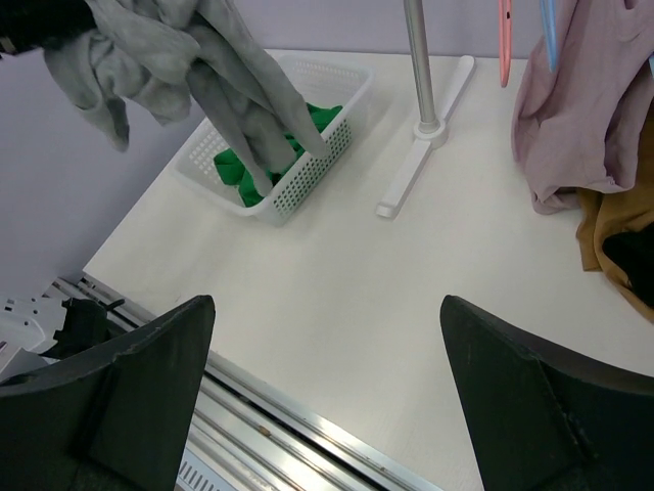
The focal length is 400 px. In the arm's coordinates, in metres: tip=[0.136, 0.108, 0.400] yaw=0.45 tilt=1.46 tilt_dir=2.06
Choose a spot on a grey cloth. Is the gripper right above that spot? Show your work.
Grey cloth: at (155, 53)
Where the gripper would land: (441, 442)
Gap right in the image ≈ -0.157 m
Gap up in the image ≈ 0.262 m
Image right, in the arm's axes = (cos(yaw), sin(yaw)) = (cos(0.45), sin(0.45)) = (0.900, 0.435)
Image up, in the arm's axes = (-sin(yaw), cos(yaw)) = (-0.435, 0.900)
Move = gap right × image right + gap up × image up = -0.157 × (0.900, 0.435) + 0.262 × (-0.435, 0.900) = (-0.255, 0.168) m
Goal = tip + move = (0.136, 0.108) + (-0.255, 0.168) = (-0.119, 0.276) m
Length of the move = √((-0.255)² + 0.168²) = 0.305 m
Lined up (within 0.02 m)? 0.305 ≥ 0.02, so no
